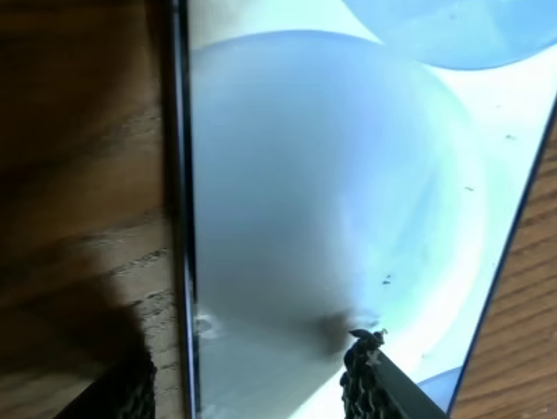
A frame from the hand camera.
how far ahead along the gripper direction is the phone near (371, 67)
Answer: 0.5 centimetres
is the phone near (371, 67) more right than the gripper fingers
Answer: Yes
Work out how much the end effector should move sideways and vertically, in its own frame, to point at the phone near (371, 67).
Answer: Right by 2.3 centimetres and up by 6.0 centimetres
